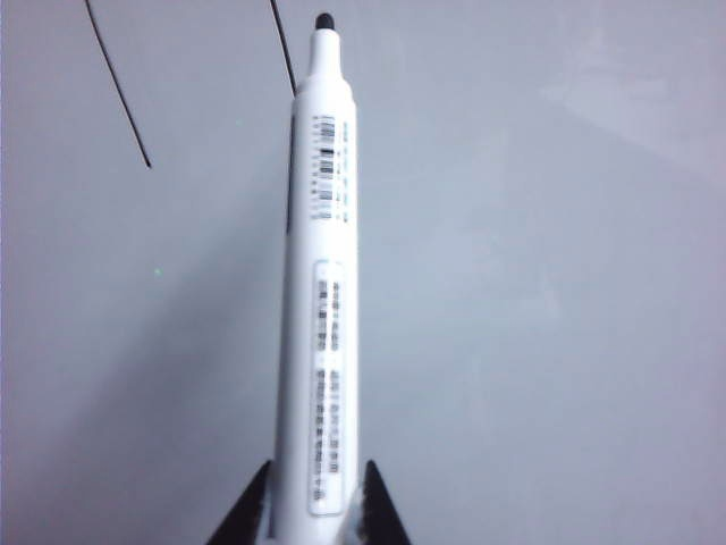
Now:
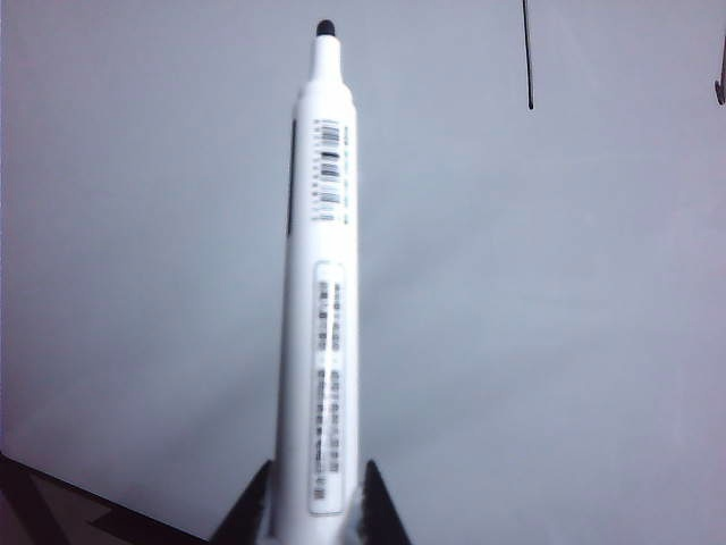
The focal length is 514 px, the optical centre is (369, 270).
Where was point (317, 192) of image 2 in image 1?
moved
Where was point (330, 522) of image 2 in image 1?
moved
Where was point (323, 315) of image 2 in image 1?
moved
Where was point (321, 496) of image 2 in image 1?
moved
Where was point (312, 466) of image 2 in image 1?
moved
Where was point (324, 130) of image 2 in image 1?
moved
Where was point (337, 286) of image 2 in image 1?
moved
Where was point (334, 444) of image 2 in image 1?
moved
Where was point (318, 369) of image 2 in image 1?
moved
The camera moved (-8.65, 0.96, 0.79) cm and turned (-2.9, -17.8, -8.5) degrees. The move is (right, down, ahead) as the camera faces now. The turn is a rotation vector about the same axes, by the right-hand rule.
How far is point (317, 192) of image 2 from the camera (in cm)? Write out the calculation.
In image 1: it moved, so can't triangulate
Depth by eye ≈ 10.6 cm
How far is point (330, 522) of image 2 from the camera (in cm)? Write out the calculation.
In image 1: it moved, so can't triangulate
Depth by eye ≈ 8.1 cm
